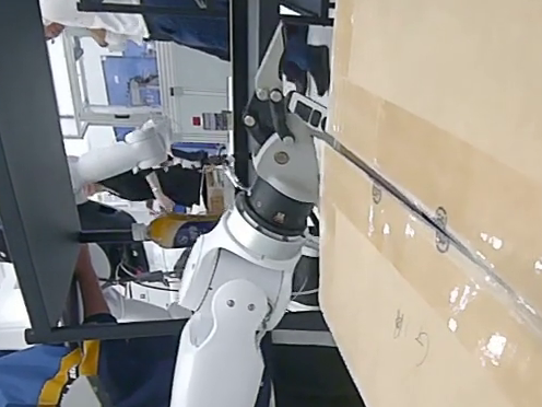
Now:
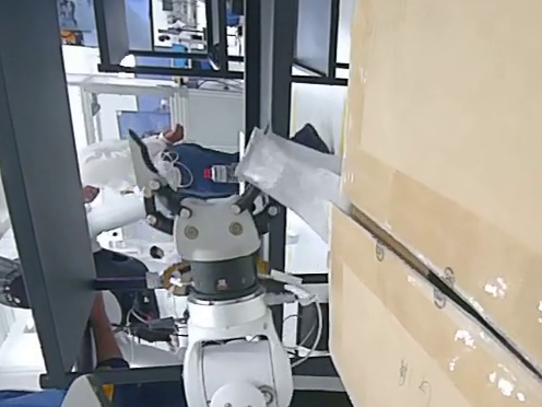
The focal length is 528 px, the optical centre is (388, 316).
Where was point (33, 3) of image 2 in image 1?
out of view
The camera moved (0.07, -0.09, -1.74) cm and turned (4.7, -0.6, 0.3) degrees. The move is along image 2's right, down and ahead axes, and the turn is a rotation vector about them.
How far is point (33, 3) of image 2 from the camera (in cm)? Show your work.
Match in image 1: out of view, so can't triangulate
Depth ≈ 67.6 cm
